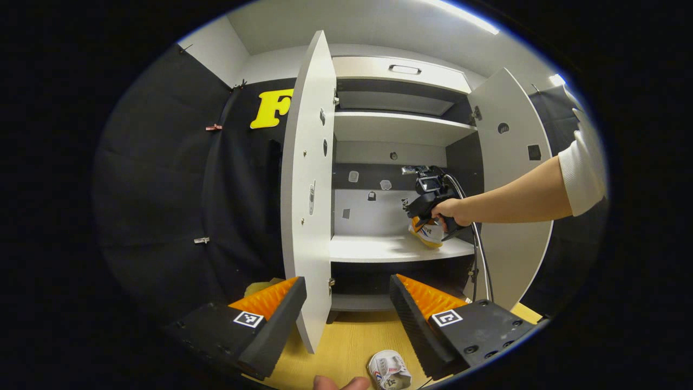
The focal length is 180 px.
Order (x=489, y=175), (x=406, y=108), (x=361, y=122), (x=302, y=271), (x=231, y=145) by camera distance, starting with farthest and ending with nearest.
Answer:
1. (x=231, y=145)
2. (x=406, y=108)
3. (x=361, y=122)
4. (x=489, y=175)
5. (x=302, y=271)

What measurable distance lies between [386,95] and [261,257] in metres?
1.079

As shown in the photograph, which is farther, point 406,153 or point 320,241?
point 406,153

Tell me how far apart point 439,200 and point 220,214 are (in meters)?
1.020

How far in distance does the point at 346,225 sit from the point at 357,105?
602mm

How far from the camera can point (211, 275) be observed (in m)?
0.716

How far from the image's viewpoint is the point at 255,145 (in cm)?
81.7

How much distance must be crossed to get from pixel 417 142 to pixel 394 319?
0.816 meters

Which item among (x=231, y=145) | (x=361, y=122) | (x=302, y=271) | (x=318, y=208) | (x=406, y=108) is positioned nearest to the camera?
(x=302, y=271)

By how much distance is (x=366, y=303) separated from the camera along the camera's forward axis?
1.452 ft

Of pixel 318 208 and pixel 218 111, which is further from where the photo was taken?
pixel 218 111

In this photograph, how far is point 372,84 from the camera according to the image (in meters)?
0.482

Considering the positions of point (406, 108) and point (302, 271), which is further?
point (406, 108)

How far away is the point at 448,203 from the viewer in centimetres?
35.0

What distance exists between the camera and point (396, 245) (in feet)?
1.779

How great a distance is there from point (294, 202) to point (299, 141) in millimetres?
87

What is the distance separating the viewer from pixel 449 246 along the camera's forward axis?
479mm

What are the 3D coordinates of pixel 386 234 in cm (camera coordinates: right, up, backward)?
(17.3, -18.4, -70.9)

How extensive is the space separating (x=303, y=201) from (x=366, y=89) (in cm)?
55.1

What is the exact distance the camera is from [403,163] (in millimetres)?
714

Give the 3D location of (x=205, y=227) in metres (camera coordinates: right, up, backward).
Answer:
(-0.799, -0.200, -0.734)

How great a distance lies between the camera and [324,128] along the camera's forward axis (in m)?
0.333

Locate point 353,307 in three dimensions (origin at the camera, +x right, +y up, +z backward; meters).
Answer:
(0.024, -0.374, -0.416)
